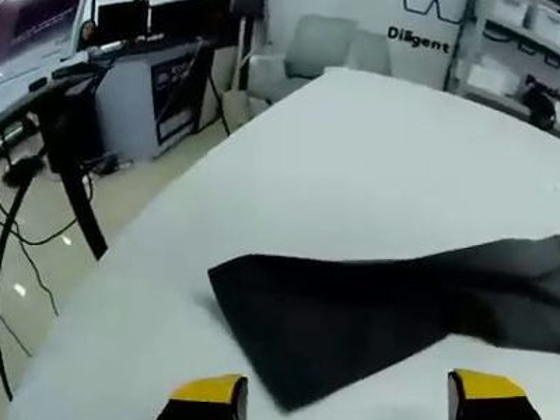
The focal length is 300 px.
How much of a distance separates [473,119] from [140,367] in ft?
3.232

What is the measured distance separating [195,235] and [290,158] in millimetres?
195

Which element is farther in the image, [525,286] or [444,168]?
[444,168]

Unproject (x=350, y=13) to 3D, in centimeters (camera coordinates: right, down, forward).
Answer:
(41.9, -147.1, 180.9)

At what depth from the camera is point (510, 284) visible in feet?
0.663

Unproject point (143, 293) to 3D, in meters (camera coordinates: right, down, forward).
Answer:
(-0.118, 0.064, 0.225)

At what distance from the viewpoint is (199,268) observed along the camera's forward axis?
24.8cm

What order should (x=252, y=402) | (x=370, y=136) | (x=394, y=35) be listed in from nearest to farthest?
(x=252, y=402)
(x=370, y=136)
(x=394, y=35)

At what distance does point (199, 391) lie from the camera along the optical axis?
0.089 m

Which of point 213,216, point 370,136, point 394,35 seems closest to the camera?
point 213,216

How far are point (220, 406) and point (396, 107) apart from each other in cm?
80.6

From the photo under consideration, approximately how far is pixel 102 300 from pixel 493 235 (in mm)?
407

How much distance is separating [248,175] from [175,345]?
0.240m

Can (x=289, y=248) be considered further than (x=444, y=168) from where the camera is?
No

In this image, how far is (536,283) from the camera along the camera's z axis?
19.9 centimetres

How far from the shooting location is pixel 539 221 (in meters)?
0.300

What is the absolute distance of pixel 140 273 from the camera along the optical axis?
9.59 inches

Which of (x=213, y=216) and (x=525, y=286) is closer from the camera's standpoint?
(x=525, y=286)

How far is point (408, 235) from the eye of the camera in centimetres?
27.8

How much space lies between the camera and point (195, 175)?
388 mm

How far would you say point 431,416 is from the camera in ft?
0.428

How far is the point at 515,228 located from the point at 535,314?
0.501 ft

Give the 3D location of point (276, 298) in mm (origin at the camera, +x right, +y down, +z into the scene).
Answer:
(-4, 63, 208)
